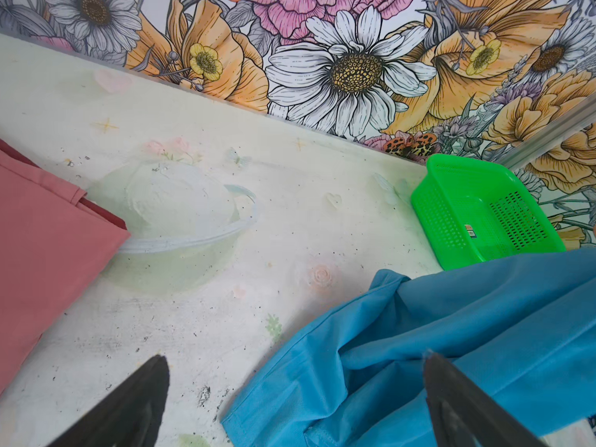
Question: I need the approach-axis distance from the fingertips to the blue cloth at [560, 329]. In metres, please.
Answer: The blue cloth at [560, 329] lies ahead of the gripper tips, along the gripper axis, by 0.056m.

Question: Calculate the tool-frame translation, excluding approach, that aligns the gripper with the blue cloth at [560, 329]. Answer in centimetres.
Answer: In the gripper's frame, pointing the fingers straight at the blue cloth at [560, 329] calls for a shift of 16.7cm right and 4.2cm down.

